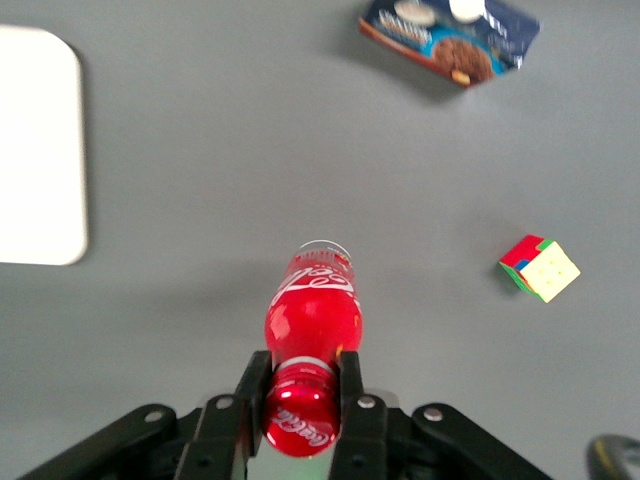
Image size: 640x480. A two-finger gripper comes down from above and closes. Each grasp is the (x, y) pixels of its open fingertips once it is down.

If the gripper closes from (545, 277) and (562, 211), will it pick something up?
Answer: No

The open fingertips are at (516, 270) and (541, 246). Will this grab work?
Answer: No

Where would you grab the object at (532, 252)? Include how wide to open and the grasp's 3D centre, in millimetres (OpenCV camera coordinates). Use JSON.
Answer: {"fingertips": [[531, 298], [548, 233]], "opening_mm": 88, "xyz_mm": [280, 33, 498]}

